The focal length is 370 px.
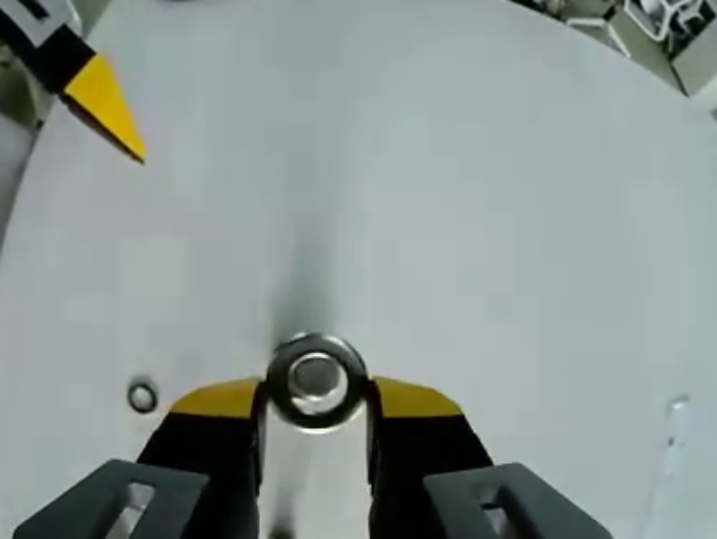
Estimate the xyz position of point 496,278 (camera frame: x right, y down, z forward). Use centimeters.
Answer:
(9.4, 0.8, 24.0)

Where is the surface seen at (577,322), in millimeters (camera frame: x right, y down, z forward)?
(169, 45, 248)

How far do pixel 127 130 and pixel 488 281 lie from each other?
0.224 m

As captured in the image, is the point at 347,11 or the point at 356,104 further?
the point at 347,11

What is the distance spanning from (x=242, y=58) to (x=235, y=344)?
0.205m

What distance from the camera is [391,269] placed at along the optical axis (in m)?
0.225

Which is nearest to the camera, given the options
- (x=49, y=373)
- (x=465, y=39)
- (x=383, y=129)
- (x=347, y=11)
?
(x=49, y=373)

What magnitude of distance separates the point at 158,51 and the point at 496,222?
0.947 feet

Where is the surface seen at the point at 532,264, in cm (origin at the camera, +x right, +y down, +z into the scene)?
(12.6, 0.0, 24.9)

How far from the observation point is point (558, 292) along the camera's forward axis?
249 mm

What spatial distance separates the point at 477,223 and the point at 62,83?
0.824 ft

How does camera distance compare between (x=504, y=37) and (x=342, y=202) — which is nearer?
(x=342, y=202)

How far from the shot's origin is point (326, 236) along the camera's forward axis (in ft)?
0.725

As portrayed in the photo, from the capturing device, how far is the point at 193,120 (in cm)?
21.8

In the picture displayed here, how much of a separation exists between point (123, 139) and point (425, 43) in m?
0.261

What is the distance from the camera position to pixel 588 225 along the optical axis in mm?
270

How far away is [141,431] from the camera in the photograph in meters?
0.173

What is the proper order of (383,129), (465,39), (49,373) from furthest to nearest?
(465,39), (383,129), (49,373)

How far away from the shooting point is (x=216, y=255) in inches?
8.04

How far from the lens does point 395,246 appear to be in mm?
229

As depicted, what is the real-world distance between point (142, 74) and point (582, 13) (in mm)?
2259

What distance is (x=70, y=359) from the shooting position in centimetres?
17.1

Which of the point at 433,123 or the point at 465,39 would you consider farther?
the point at 465,39
